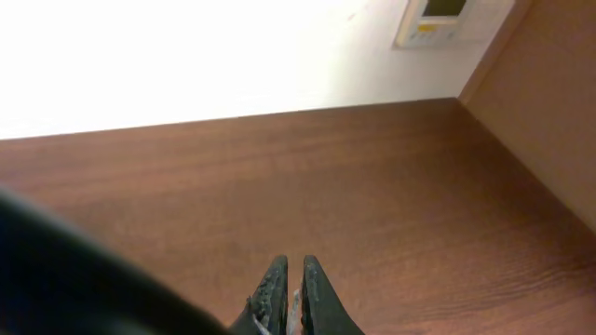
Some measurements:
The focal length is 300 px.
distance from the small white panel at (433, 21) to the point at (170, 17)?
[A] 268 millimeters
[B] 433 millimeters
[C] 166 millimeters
[B] 433 millimeters
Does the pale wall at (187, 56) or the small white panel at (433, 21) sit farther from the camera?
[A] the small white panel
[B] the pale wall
[A] the small white panel
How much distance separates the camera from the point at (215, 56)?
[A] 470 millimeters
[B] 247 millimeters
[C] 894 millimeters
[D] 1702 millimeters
[A] 470 millimeters
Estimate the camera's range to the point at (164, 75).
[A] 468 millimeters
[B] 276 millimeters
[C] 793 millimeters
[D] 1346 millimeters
[A] 468 millimeters
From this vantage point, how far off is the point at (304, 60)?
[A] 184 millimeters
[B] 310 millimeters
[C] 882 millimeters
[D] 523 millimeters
[D] 523 millimeters
